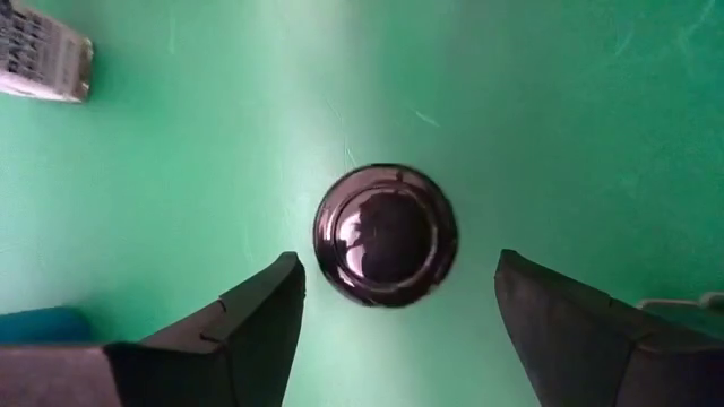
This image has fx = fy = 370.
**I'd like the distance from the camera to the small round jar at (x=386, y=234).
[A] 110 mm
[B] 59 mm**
[A]

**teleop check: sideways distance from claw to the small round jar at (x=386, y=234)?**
Left 4 mm

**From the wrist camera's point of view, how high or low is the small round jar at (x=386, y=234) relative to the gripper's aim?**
Up 10 mm

